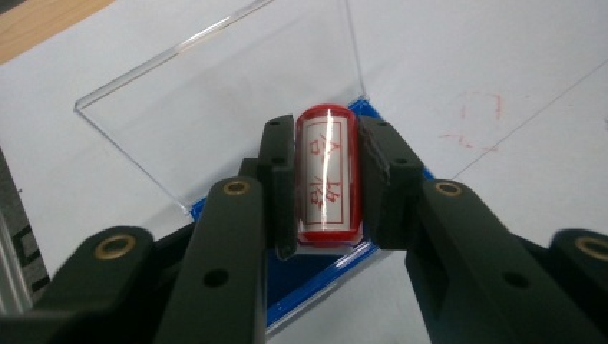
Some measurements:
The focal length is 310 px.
Report the point-to-point distance between the red cylindrical stamp near column 327, row 178 and the blue case near column 316, row 277. Answer in a sentence. In the real scene, the red cylindrical stamp near column 327, row 178 and the blue case near column 316, row 277 are separated by 90 mm, point to point.
How much distance separates the camera from the red cylindrical stamp near column 327, row 178? Answer in a sentence. From the look of it, the red cylindrical stamp near column 327, row 178 is 101 mm from the camera.
How far is the blue case near column 316, row 277 from where the picture was taken? Answer in a sentence. The range from the camera to the blue case near column 316, row 277 is 171 mm.
In three-dimensional space, how far apart are pixel column 514, row 53 and pixel column 369, row 48? Answer in a sentence. A string stretched from pixel column 514, row 53 to pixel column 369, row 48 would measure 104 mm.
